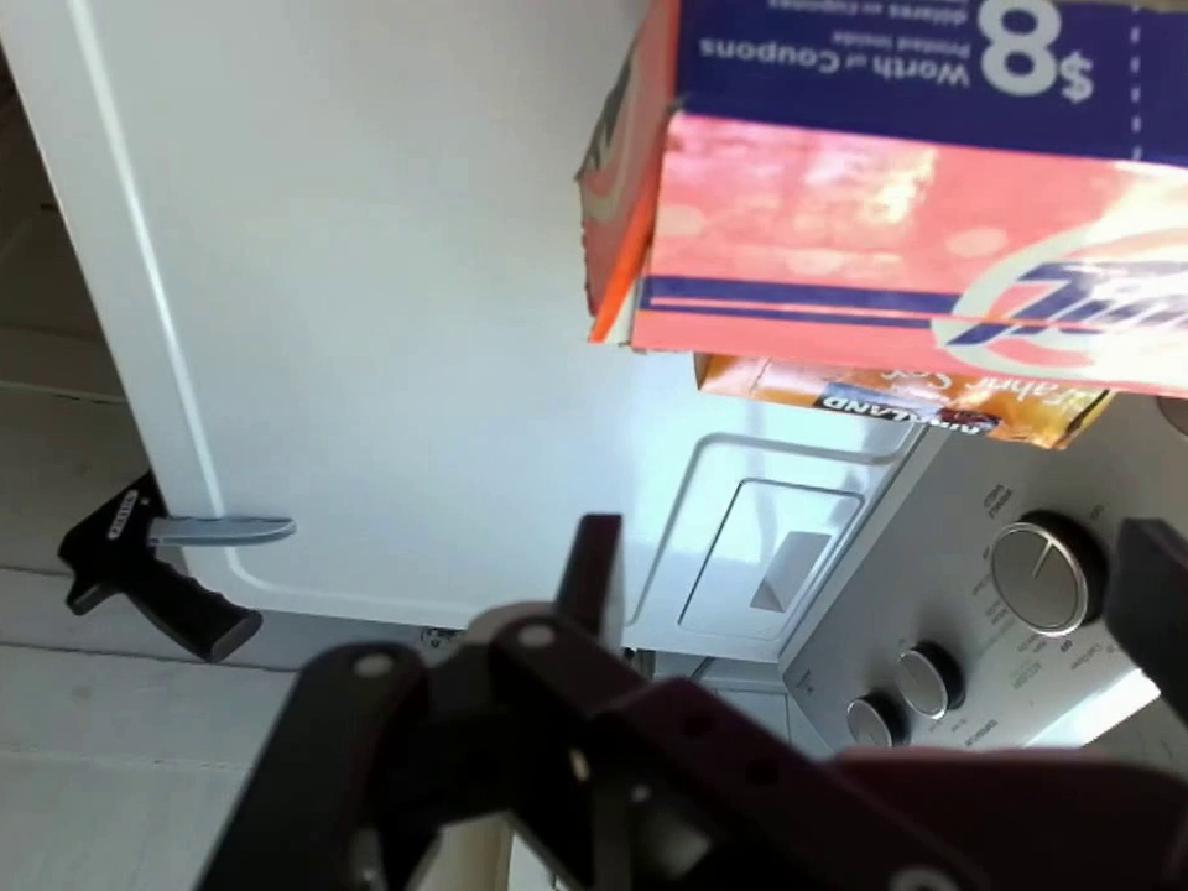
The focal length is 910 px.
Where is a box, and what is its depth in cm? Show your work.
Position in the image: (1007, 410)
Edge pixels: (696, 370), (1093, 421)
Size in pixels = √((1093 - 696)² + (421 - 370)²) = 400 px
Physical size ≈ 17.6 cm
Depth = focal length × physical size / size in pixels = 910 × 17.6 / 400 = 40.0 cm
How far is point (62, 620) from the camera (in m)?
0.937
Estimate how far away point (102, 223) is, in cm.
47.2
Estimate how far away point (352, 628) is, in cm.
100.1
